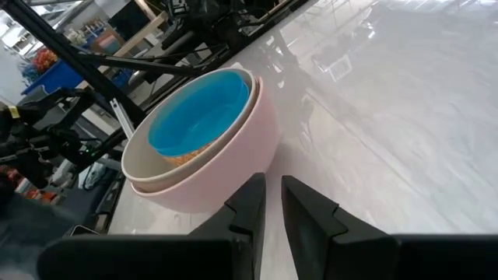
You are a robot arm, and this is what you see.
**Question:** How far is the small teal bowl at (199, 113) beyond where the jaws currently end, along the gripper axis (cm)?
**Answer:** About 23.1cm.

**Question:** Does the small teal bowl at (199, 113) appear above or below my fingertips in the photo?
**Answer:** Above.

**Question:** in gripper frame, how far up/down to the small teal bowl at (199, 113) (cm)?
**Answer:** Down 2.8cm.

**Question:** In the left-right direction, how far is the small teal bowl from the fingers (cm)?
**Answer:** Left 7.9cm.

